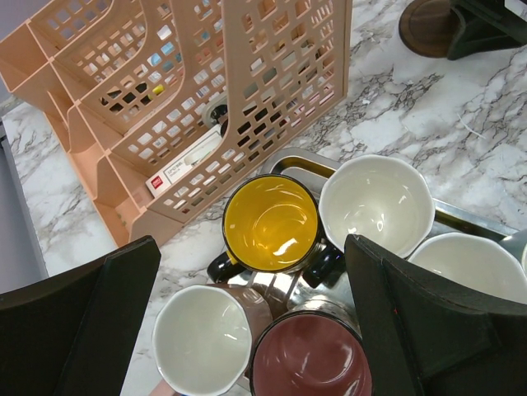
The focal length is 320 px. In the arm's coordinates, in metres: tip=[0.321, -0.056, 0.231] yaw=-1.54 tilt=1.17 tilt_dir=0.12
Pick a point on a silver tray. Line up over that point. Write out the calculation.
Silver tray: pixel (284, 290)
Going straight down, the gripper lands at: (290, 267)
Offset right in the image ≈ -0.020 m
Offset up in the image ≈ -0.016 m
Image right, in the arm's axes = (cos(yaw), sin(yaw)) = (cos(-1.54), sin(-1.54)) = (0.031, -1.000)
Image up, in the arm's axes = (-sin(yaw), cos(yaw)) = (1.000, 0.031)
Move = offset right × image right + offset up × image up = -0.020 × (0.031, -1.000) + (-0.016) × (1.000, 0.031) = (-0.017, 0.020) m
New position = tip + move = (0.321, -0.056) + (-0.017, 0.020) = (0.304, -0.036) m
Distance to move = √((-0.017)² + 0.020²) = 0.026 m
Lined up already (within 0.02 m)? 0.026 ≥ 0.02, so no
